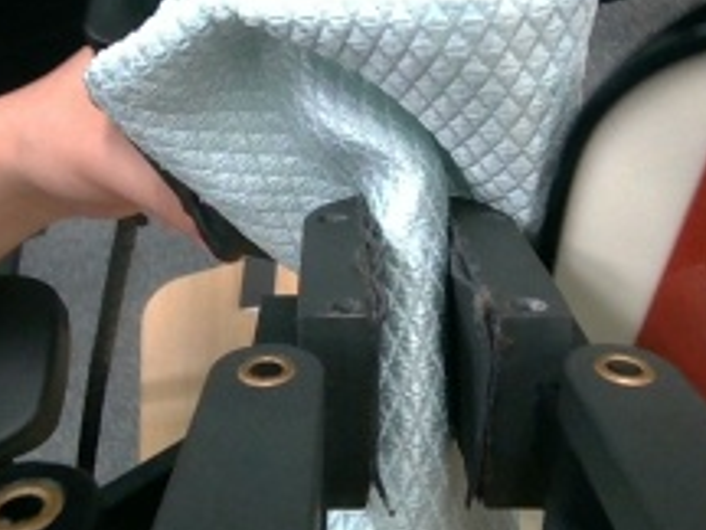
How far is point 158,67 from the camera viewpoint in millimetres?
89

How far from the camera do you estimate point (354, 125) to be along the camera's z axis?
0.090 meters

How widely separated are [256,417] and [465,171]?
46 mm

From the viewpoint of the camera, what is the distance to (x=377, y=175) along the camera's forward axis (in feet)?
0.307

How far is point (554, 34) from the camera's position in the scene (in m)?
0.080

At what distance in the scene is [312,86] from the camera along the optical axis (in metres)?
0.090

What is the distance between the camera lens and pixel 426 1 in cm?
7.7

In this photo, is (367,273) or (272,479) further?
(367,273)

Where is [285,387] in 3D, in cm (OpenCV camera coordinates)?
(-0.6, 1.1, 6.8)

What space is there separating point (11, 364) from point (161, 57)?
247 mm

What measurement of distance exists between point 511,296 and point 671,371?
0.056ft

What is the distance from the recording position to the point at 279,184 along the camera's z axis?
0.106 meters

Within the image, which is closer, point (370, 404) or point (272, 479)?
point (272, 479)

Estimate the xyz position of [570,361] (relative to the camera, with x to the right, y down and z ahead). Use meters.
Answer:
(0.021, 0.009, 0.071)

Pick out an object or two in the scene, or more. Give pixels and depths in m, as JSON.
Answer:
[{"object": "quilted cloth", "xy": [374, 34], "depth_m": 0.078}]

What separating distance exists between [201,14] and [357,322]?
4.1 cm

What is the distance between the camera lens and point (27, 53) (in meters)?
1.088

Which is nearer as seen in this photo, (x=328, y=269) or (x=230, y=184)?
(x=328, y=269)
